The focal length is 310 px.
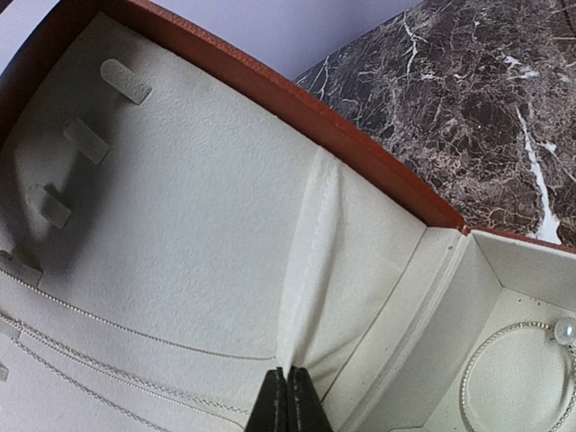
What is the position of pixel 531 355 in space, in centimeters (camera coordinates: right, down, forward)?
(11.2, 6.1, 9.6)

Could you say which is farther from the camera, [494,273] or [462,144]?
[462,144]

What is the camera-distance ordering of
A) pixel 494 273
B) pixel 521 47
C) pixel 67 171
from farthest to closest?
pixel 521 47 > pixel 494 273 > pixel 67 171

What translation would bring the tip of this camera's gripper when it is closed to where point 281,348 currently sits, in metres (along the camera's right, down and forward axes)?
(-0.002, -0.007, 0.012)

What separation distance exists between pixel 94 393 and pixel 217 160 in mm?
110

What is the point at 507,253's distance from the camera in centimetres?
8.7

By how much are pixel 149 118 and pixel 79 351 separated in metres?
0.093

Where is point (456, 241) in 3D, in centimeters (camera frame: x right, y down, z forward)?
(6.3, 0.9, 9.8)

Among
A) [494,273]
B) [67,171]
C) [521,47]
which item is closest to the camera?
[67,171]

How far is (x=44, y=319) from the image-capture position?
0.303 feet

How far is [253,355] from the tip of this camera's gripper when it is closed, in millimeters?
17

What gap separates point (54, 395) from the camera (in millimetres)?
95

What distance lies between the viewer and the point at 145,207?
0.096 metres

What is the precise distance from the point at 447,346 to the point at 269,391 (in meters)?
0.077

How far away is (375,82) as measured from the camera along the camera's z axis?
33.5cm

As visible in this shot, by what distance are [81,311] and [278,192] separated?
85 mm

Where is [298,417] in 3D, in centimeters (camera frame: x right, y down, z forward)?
(0.4, 4.8, 6.3)

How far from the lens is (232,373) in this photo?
0.104 meters

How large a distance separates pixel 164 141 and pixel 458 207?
0.557 ft

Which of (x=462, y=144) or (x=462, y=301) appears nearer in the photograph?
(x=462, y=301)

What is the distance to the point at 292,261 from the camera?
10.5 centimetres

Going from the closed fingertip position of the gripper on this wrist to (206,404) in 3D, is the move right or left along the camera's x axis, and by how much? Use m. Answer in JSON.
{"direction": "left", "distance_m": 0.031}

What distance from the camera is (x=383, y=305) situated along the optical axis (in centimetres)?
11.1

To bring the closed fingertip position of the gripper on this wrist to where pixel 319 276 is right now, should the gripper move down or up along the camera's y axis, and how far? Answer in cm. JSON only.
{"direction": "up", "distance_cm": 3.4}

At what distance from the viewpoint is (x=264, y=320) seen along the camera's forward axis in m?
0.104

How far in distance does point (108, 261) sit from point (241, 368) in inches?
2.41

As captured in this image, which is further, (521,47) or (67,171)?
(521,47)
